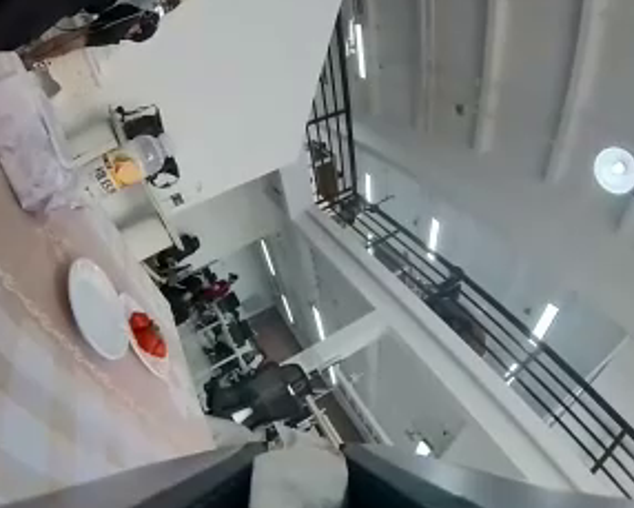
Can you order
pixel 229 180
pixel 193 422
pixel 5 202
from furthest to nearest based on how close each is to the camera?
pixel 229 180, pixel 193 422, pixel 5 202

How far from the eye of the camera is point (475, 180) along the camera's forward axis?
521.8 cm

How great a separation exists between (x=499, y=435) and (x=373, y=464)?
342.3 centimetres

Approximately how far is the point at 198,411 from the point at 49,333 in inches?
16.15

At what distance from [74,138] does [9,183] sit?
1932mm

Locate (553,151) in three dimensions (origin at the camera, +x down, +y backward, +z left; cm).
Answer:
(-152.4, -423.6, -339.4)

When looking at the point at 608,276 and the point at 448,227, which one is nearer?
the point at 608,276

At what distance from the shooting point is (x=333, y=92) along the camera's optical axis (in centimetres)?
469.1

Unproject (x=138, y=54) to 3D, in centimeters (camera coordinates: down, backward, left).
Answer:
(-133.0, -189.0, 115.1)

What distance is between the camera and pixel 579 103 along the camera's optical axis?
3658 millimetres

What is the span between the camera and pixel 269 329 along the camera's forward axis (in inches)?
205.92

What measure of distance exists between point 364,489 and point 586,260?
5171 mm

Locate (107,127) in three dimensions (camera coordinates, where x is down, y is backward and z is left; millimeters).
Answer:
(-783, -1777, 1250)

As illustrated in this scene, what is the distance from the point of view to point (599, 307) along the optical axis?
3.594 m

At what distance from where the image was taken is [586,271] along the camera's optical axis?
3.781 meters

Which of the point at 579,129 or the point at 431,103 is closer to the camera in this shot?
the point at 579,129

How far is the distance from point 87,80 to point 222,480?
90.70 inches

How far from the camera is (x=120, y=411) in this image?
30.0 cm

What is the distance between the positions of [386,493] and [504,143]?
5.979 meters

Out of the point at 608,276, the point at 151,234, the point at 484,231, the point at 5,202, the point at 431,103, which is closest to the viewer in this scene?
the point at 5,202

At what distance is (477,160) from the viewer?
536.2 cm

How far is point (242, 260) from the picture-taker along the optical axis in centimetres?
552.7
